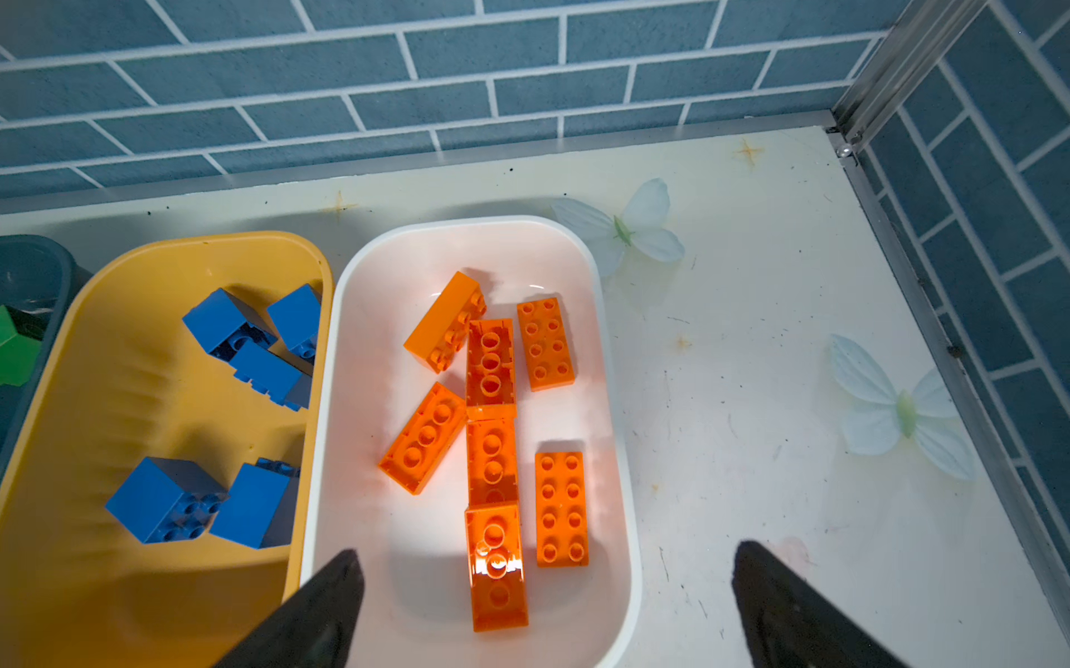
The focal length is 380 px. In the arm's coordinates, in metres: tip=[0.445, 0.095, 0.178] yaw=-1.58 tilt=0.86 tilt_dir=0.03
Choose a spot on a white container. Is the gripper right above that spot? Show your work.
White container: at (525, 258)
Going straight down, the gripper lands at: (552, 535)
Gap right in the picture ≈ -0.016 m
Gap up in the picture ≈ 0.174 m
Picture right, in the arm's axes = (cos(yaw), sin(yaw)) = (cos(-1.58), sin(-1.58)) = (-0.009, -1.000)
Picture up, in the arm's axes = (-sin(yaw), cos(yaw)) = (1.000, -0.009)
Move = gap right × picture right + gap up × picture up = -0.016 × (-0.009, -1.000) + 0.174 × (1.000, -0.009) = (0.174, 0.014) m
Target = tip + move = (0.445, 0.095) + (0.174, 0.014) = (0.619, 0.109) m
Distance to move = √(0.174² + 0.014²) = 0.175 m
Lined up (within 0.02 m)? 0.175 ≥ 0.02, so no
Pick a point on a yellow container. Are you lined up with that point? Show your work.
Yellow container: at (109, 602)
Going straight down, the gripper lands at: (552, 535)
Gap right in the picture ≈ -0.274 m
Gap up in the picture ≈ -0.033 m
Picture right, in the arm's axes = (cos(yaw), sin(yaw)) = (cos(-1.58), sin(-1.58)) = (-0.009, -1.000)
Picture up, in the arm's axes = (-sin(yaw), cos(yaw)) = (1.000, -0.009)
Move = gap right × picture right + gap up × picture up = -0.274 × (-0.009, -1.000) + (-0.033) × (1.000, -0.009) = (-0.031, 0.274) m
Target = tip + move = (0.445, 0.095) + (-0.031, 0.274) = (0.414, 0.369) m
Distance to move = √((-0.031)² + 0.274²) = 0.276 m
Lined up (within 0.02 m)? 0.276 ≥ 0.02, so no
